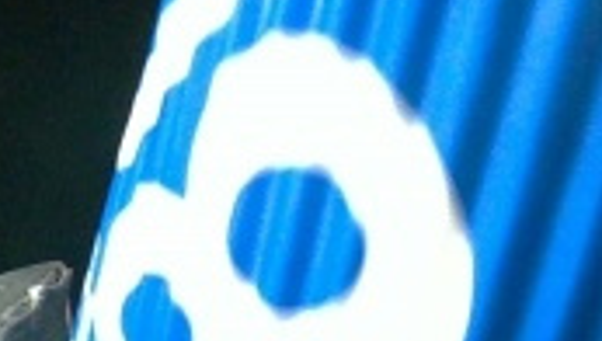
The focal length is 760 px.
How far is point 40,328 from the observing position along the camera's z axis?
8.2cm

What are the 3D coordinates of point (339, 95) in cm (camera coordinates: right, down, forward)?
(0.2, -0.5, 4.9)

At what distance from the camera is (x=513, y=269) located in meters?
0.049

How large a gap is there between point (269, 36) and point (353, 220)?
0.044 ft

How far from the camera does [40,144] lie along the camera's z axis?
109.4cm

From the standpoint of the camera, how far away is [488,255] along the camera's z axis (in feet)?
0.159

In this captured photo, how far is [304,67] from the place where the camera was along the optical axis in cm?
5.0

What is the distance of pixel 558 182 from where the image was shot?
0.155 feet

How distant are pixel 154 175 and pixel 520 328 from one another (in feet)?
0.093

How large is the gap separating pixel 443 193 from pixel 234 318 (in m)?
0.017

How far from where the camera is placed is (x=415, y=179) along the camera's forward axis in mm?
48

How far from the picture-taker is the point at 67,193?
111.3 cm

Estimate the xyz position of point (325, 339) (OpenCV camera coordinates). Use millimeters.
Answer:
(2, 12, 51)

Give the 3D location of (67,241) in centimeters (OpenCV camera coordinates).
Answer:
(-34.2, 10.6, 111.0)

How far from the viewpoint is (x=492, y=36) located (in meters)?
0.046
